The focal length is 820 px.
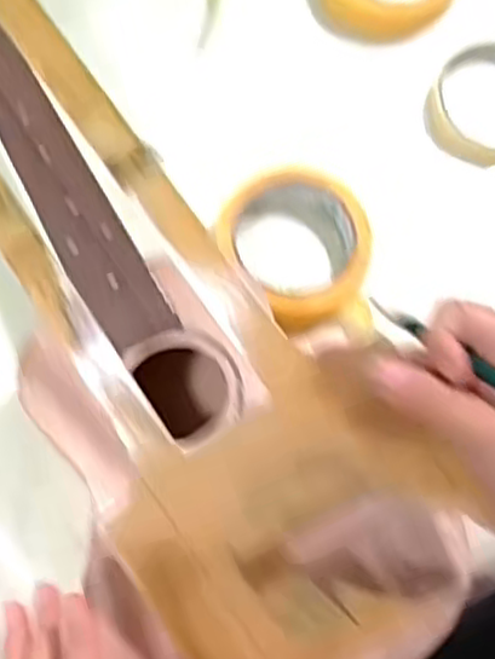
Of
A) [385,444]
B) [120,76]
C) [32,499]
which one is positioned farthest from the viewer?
[120,76]

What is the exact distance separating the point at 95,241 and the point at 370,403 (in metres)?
0.204

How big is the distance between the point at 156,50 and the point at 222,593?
42.7 centimetres

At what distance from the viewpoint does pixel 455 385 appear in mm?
346

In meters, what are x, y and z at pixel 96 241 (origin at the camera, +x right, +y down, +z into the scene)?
(-0.088, -0.051, 0.480)

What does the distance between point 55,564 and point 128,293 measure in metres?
0.171

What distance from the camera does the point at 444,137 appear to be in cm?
59.1

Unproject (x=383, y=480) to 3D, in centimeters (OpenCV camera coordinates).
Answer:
(6.1, 6.8, 37.0)

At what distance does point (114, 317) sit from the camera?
0.469 m

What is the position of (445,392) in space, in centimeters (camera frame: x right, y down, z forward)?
(8.3, 2.7, 34.7)

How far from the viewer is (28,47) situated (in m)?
0.395

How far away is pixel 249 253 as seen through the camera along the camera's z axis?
565 mm

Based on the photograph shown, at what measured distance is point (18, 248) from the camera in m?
0.395

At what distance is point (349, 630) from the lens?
14.69 inches

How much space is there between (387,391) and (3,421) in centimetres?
25.4

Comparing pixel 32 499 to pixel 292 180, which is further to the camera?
pixel 292 180

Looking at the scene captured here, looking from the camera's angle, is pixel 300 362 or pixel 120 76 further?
pixel 120 76

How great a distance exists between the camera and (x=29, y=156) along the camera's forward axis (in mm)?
505

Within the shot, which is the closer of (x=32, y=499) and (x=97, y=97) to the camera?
(x=97, y=97)

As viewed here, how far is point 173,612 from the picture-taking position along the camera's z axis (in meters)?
0.383

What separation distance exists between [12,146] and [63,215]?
59 millimetres

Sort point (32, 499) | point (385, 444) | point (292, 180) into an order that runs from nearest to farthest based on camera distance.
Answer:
point (385, 444)
point (32, 499)
point (292, 180)

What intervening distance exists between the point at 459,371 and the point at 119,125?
0.189m
